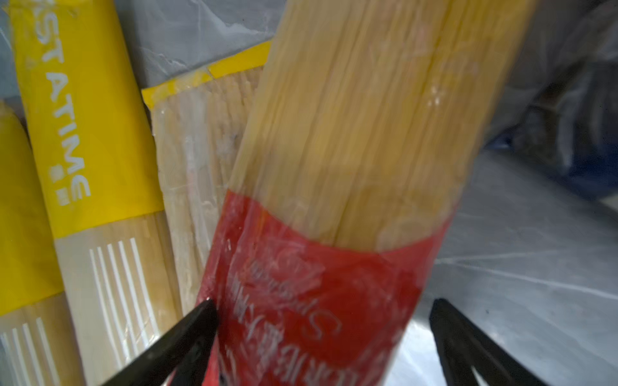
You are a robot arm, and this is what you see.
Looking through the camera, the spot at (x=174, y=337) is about 7.1 centimetres away.
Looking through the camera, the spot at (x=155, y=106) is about 10.8 centimetres away.
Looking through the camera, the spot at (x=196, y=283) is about 10.0 centimetres away.
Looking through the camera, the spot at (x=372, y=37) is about 6.8 centimetres away.
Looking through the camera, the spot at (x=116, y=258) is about 11.4 centimetres away.
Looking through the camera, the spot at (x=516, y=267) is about 9.7 centimetres away.
